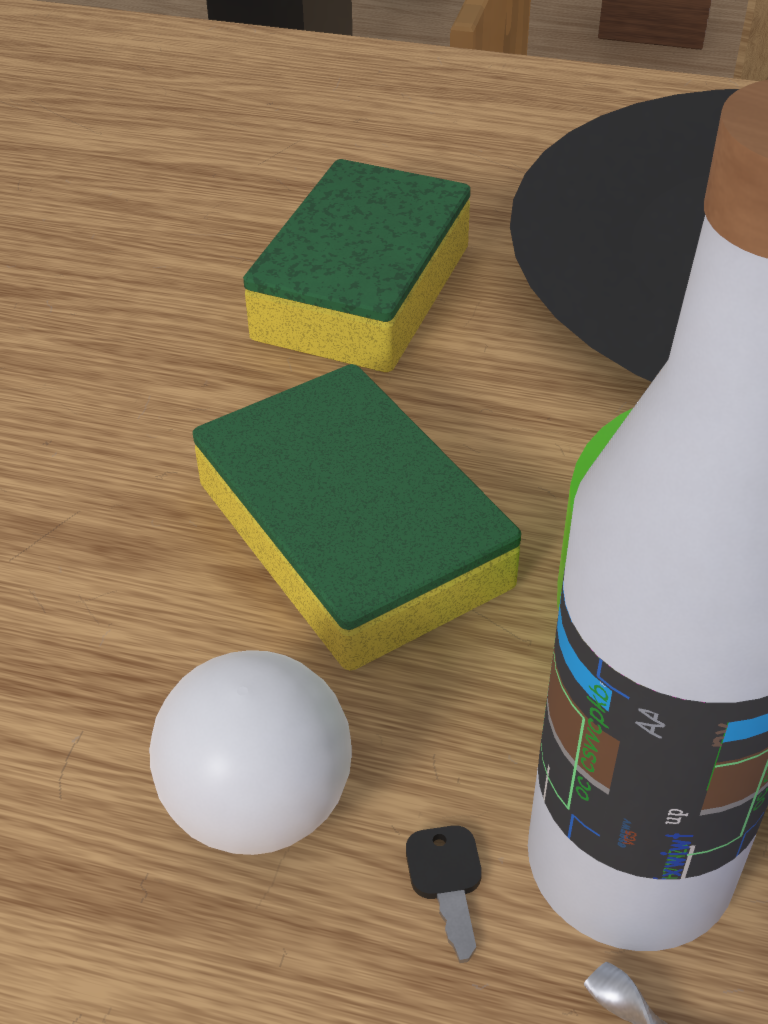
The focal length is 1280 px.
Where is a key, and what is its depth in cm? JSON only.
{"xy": [447, 879], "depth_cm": 36.1}
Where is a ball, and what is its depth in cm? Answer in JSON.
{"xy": [250, 752], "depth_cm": 33.4}
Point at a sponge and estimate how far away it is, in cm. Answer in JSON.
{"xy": [358, 264], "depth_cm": 52.0}
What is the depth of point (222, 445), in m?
0.452
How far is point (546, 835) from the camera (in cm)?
34.3
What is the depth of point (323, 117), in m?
0.668
